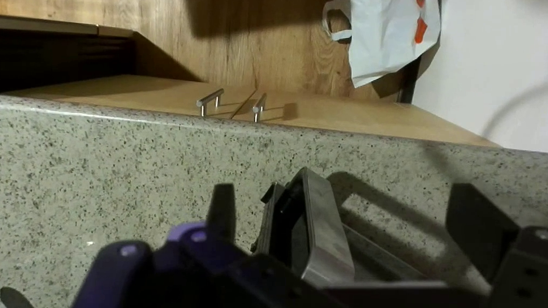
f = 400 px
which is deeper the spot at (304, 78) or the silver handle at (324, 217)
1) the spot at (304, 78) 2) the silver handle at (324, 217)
1) the spot at (304, 78)

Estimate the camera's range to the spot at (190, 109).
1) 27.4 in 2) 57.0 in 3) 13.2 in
1) 27.4 in

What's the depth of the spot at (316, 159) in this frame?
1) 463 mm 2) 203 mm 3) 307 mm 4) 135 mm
1) 463 mm

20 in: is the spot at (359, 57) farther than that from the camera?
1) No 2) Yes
2) Yes

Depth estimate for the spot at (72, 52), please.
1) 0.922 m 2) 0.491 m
1) 0.922 m

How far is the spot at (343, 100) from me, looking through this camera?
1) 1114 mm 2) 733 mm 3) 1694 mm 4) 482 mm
1) 1114 mm

